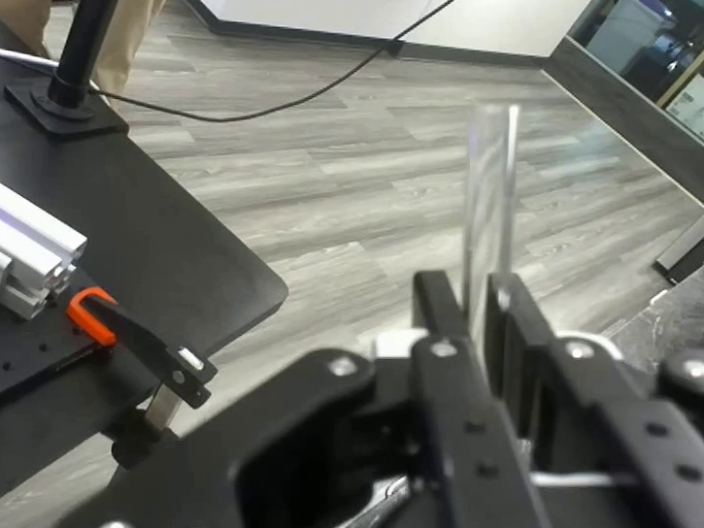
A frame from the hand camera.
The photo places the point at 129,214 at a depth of 0.59 m.
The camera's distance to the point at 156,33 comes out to 2.69 m.
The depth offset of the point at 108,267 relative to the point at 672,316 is -0.39 m.
